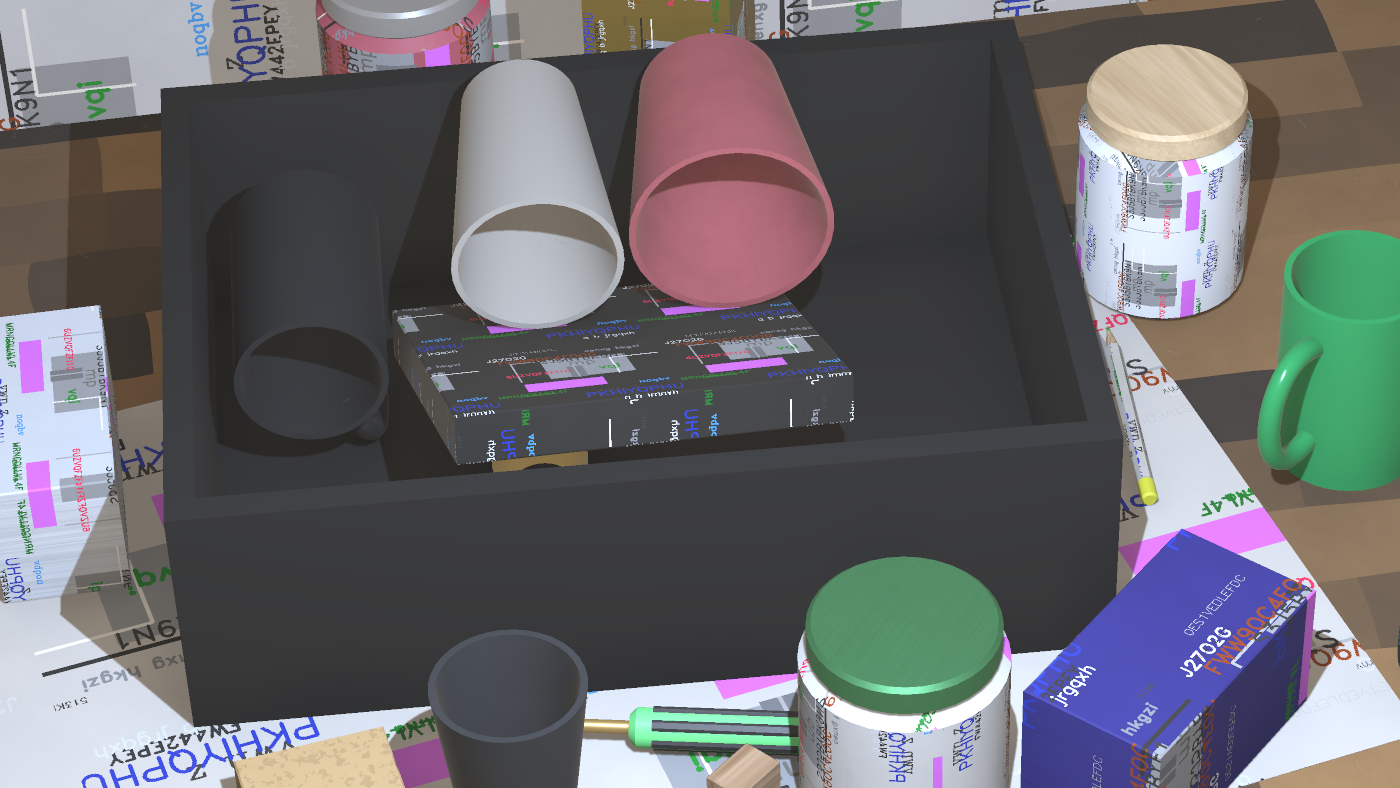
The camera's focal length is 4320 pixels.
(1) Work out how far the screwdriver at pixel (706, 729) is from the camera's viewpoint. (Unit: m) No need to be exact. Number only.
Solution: 1.8
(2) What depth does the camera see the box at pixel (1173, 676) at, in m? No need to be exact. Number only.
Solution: 1.8
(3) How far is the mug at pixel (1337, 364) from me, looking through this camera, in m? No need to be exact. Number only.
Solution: 1.9
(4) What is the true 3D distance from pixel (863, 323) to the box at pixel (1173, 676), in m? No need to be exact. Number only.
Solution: 0.3
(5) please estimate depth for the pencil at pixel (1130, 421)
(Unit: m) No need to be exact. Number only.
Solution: 2.0
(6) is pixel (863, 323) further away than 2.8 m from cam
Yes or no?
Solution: No
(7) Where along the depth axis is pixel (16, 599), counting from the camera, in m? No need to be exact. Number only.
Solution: 1.9
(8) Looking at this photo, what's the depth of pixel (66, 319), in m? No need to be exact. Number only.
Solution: 2.0
